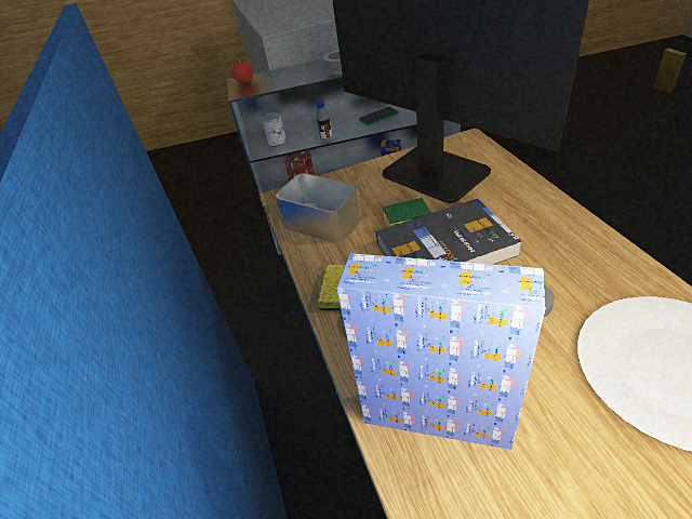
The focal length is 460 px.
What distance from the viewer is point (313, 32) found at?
5.749 feet

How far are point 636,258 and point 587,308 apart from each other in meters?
0.162

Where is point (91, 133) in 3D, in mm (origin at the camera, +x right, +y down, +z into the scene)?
(-346, -171, 632)

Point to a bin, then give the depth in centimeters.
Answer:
(322, 198), 106.6 centimeters

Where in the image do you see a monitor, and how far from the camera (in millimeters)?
(462, 75), 915 millimeters

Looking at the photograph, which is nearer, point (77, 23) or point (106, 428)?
point (106, 428)

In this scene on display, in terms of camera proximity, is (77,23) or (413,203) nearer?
(77,23)

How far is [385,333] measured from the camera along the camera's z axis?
20.28 inches

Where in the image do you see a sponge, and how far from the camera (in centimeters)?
(404, 211), 97.1 centimeters

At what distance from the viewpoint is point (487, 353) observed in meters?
0.493

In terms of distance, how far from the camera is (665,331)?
71.7 centimetres

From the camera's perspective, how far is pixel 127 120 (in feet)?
3.015

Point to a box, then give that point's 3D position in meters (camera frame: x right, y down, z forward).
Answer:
[442, 344], at (0.105, 0.092, 0.502)

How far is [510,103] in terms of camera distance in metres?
0.874

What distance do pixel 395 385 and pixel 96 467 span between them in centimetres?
34.4

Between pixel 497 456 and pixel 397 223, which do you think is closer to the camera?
pixel 497 456

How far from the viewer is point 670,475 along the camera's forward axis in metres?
0.572

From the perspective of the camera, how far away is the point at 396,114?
189.3 centimetres

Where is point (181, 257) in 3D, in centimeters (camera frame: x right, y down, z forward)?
(-35.6, -0.4, 100.1)

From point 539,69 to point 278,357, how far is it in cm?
125.9

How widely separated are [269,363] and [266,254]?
1.997ft
